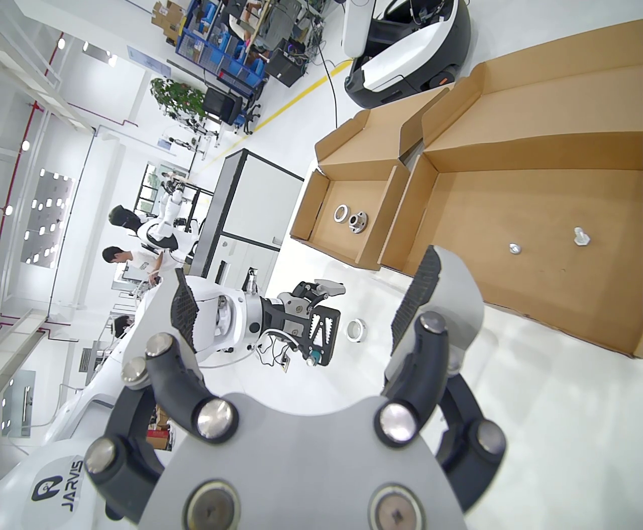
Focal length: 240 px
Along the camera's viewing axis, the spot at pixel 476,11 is 48.4 inches out.
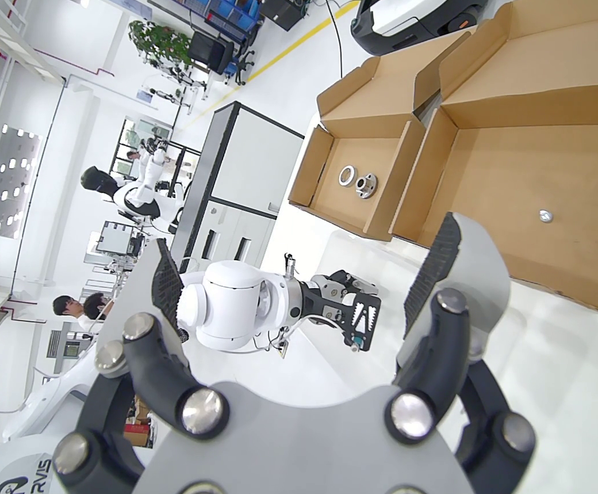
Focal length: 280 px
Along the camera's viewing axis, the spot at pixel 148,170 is 70.8 inches out.
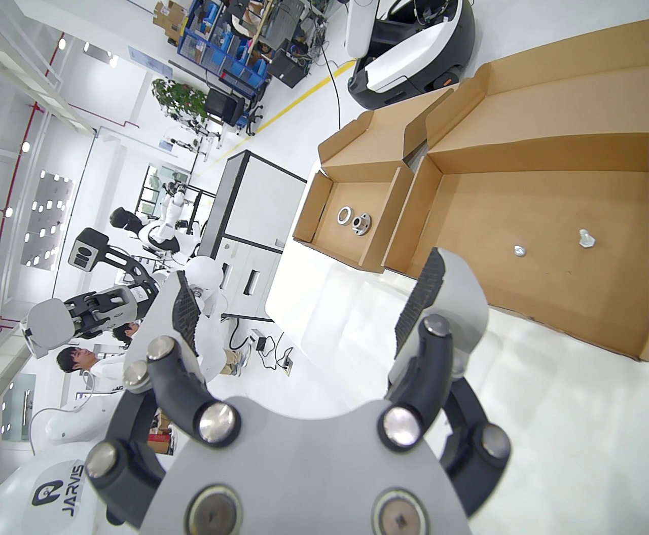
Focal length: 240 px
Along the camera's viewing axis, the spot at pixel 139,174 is 210.9 inches out.
